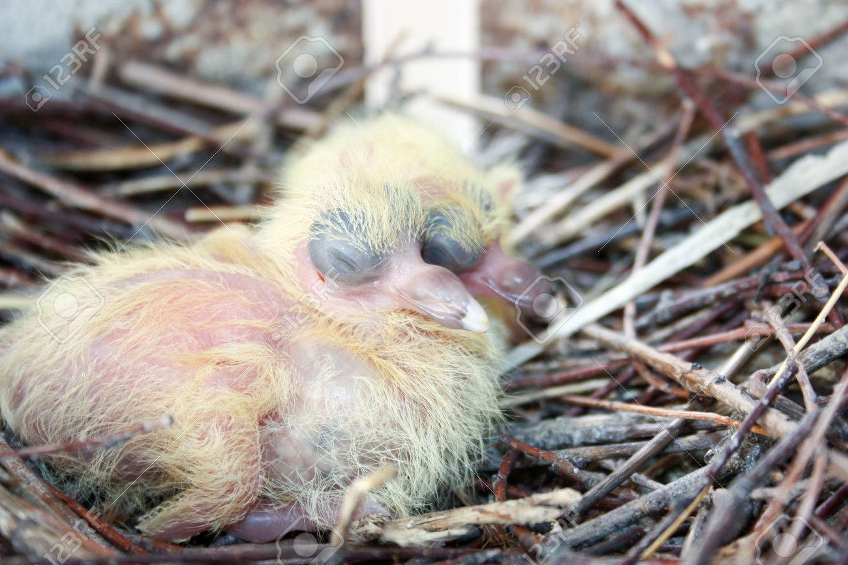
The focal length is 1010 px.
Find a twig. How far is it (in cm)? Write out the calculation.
Position in the image: (656, 412)
Edge pixels: (560, 396), (763, 430)
Size in pixels = √((763 - 560)² + (430 - 396)²) = 206 px
Physical size ≈ 3.6 cm
Depth = focal length × physical size / size in pixels = 1010 × 3.6 / 206 = 17.7 cm
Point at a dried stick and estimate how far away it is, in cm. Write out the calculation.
Position in the image: (469, 519)
Edge pixels: (355, 534), (576, 500)
Size in pixels = √((576 - 355)² + (534 - 500)²) = 224 px
Physical size ≈ 3.7 cm
Depth = focal length × physical size / size in pixels = 1010 × 3.7 / 224 = 16.7 cm
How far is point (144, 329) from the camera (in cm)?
17.7
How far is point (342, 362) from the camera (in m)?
0.182
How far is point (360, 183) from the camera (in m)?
0.188
